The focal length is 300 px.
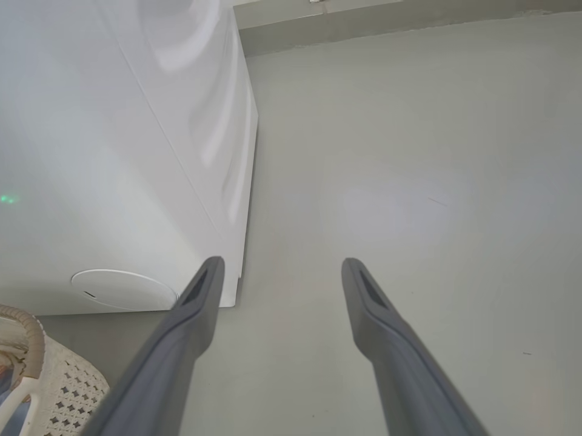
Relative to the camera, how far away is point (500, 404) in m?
0.27

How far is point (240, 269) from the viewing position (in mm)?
371

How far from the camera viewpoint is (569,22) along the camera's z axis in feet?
2.24

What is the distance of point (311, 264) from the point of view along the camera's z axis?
38.9cm

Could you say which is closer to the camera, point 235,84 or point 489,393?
point 489,393

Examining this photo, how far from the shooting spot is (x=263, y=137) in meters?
0.57

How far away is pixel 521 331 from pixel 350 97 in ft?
1.60

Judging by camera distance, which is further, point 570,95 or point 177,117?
point 570,95

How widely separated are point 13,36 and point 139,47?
82mm

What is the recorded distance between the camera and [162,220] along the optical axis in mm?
200

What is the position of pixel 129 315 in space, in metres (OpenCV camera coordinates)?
(-0.208, 0.126, 0.370)

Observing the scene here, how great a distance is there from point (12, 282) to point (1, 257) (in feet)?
0.19

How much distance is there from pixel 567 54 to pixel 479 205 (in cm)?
48.1

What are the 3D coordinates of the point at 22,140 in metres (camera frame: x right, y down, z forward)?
(-0.139, -0.040, 0.142)

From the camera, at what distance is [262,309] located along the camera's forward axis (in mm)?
359

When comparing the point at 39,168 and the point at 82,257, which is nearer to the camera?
the point at 39,168

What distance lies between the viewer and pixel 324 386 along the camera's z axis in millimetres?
299

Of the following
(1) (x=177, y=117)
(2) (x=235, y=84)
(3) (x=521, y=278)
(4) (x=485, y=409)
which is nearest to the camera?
(1) (x=177, y=117)

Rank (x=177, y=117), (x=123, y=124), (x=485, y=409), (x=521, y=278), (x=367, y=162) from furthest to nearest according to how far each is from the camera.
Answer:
(x=367, y=162), (x=521, y=278), (x=485, y=409), (x=177, y=117), (x=123, y=124)

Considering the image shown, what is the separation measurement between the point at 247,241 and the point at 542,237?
37.2cm

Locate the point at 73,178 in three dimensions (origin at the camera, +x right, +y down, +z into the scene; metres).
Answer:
(-0.127, -0.023, 0.164)

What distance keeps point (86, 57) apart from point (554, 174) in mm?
551

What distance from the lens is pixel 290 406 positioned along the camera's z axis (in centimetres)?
29.2
